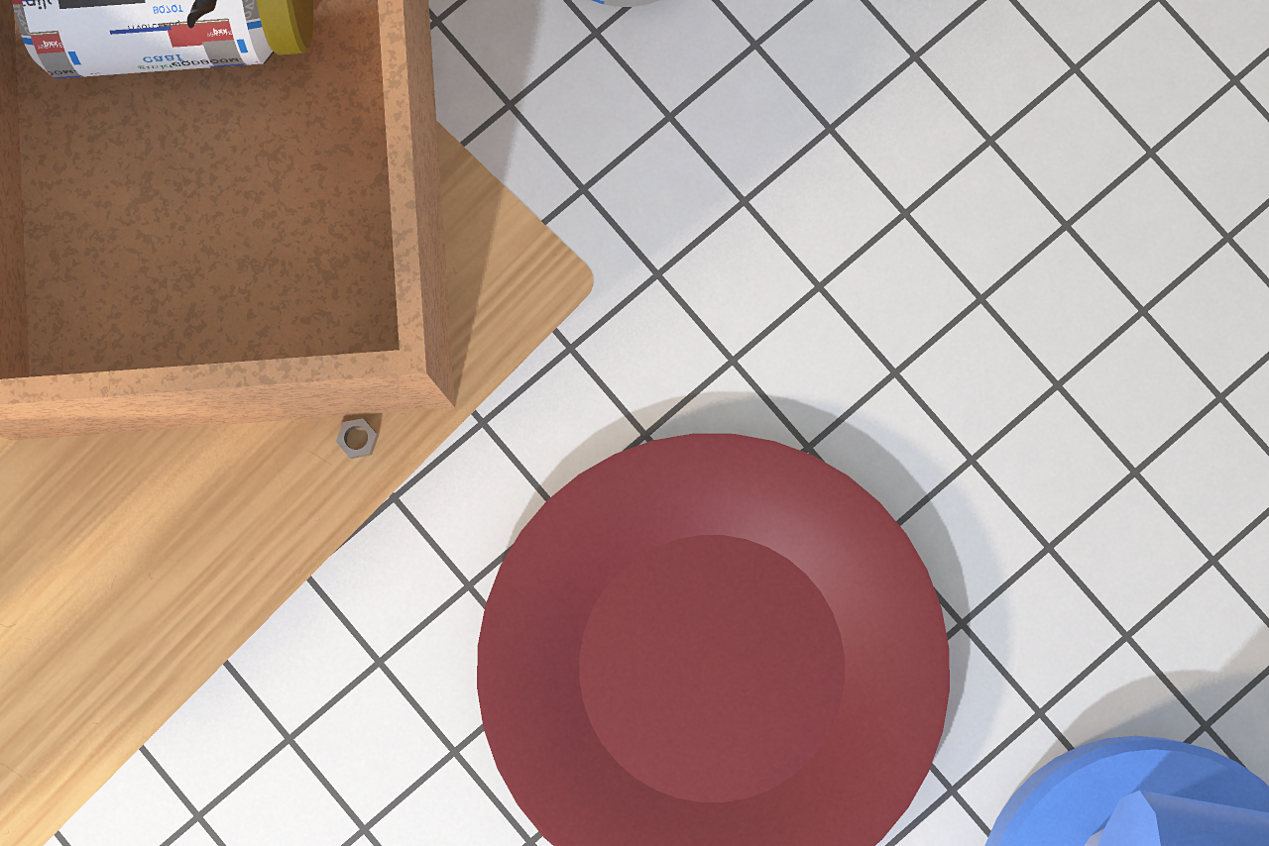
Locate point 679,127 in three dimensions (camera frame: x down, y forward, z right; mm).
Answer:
(-136, 889, 21)

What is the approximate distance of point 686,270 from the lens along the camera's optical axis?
0.88 metres

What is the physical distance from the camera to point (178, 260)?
87.9 cm

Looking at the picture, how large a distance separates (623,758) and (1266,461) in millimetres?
318

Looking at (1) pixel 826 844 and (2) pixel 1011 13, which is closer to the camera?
(1) pixel 826 844

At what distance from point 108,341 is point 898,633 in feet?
1.24

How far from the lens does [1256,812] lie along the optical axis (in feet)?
2.16

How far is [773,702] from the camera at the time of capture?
858mm

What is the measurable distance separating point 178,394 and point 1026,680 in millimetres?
388

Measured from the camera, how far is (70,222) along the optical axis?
88.1 cm

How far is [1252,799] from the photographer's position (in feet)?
2.70

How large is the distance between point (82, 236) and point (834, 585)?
1.228 ft

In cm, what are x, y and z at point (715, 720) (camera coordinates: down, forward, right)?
(13.2, 85.7, 3.6)

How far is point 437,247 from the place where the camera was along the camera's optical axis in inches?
33.34

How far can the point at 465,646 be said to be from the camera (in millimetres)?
864

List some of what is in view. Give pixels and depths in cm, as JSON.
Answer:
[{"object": "plate", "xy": [713, 654], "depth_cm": 86.0}]
